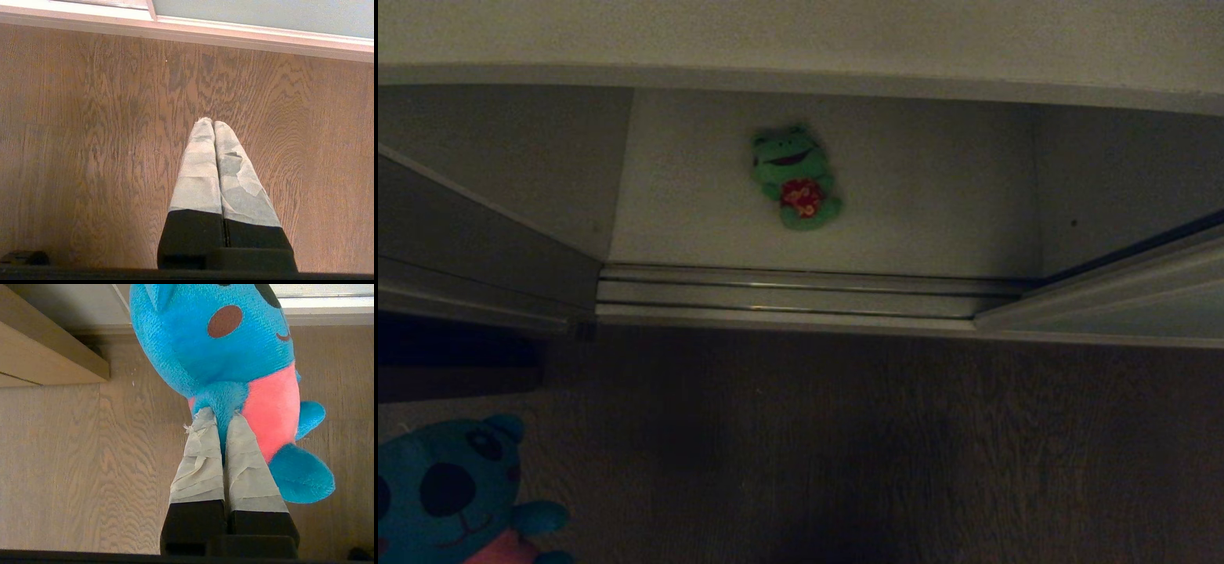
Question: What depth would a depth sensor at the camera report for the wooden floor near (61, 459) in cm?
Answer: 57.6 centimetres

Question: hey which is further back, the spot at pixel (60, 315) or the spot at pixel (333, 447)
Answer: the spot at pixel (333, 447)

Question: How far is the spot at pixel (351, 342) from where the picture was taken in cm?
Answer: 56.4 centimetres

Question: Can you see whether the spot at pixel (49, 354) or the spot at pixel (8, 479) is farther from the camera?
Answer: the spot at pixel (8, 479)

Question: Does the spot at pixel (68, 527) fall at a range of less than 42 centimetres from the camera?
Answer: no

Question: Depth of the spot at pixel (94, 453) from the viewer in cm?
Answer: 57.3 centimetres

